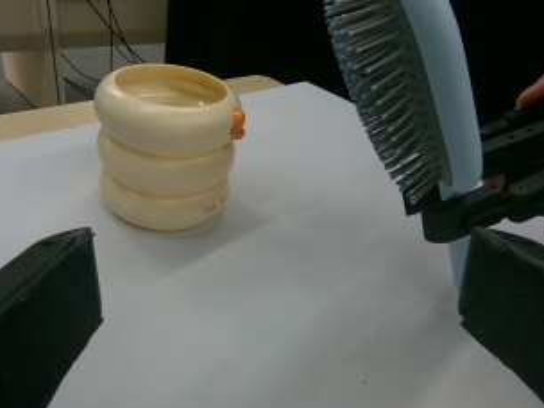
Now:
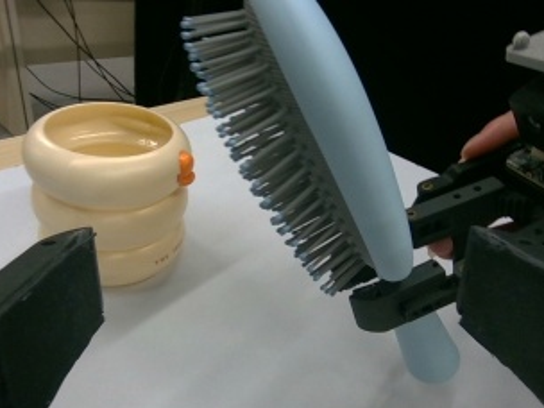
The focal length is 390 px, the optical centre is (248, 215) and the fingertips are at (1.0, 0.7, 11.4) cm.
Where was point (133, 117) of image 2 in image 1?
[187, 79]
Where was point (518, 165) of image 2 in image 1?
out of view
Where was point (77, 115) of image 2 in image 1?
[139, 75]
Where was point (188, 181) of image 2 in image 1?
[239, 136]
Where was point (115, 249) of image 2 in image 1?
[170, 195]
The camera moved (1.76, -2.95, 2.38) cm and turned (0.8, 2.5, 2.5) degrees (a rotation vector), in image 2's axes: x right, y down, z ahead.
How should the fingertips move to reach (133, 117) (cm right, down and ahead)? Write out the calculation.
Same point in image 1: (187, 79)
Lens distortion: small
Without the rotation = (187, 79) rotated by (-0.8, -2.5, -2.5) degrees = (164, 87)
Shift in x = 164 − 133 = 31 px
Pixels from centre = 164 − 248 = -84 px
Depth = (focal length × move right − pixels from centre × move ahead) ÷ shift = (390 × 1.76 − (-84) × 2.38) ÷ 31 = (686.4 − (-199.92)) ÷ 31 = 886.32 ÷ 31 = 28.6 cm
Right of the camera = (x − centre x) × depth ÷ focal length = (133 − 248) × 28.6 ÷ 390 = -8.4 cm
Down from the camera = (y − centre y) × depth ÷ focal length = (117 − 215) × 28.6 ÷ 390 = -7.2 cm
From the fingertips = (right, down, depth) − fingertips = (-8.4, -7.2, 28.6) − (1.0, 0.7, 11.4) = (-9.4, -7.9, 17.2) cm
Would the fingertips close on that exact spot? no
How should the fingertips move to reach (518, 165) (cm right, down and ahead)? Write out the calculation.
Same point in image 1: out of view, so can't triangulate
Estimated depth ≈ 18.0 cm
Right of the camera = (x − centre x) × depth ÷ focal length = (518 − 248) × 18.0 ÷ 390 = 12.5 cm
Down from the camera = (y − centre y) × depth ÷ focal length = (165 − 215) × 18.0 ÷ 390 = -2.3 cm
From the fingertips = (right, down, depth) − fingertips = (12.5, -2.3, 18.0) − (1.0, 0.7, 11.4) = (11.5, -3.0, 6.6) cm
Would the fingertips close on that exact spot? no
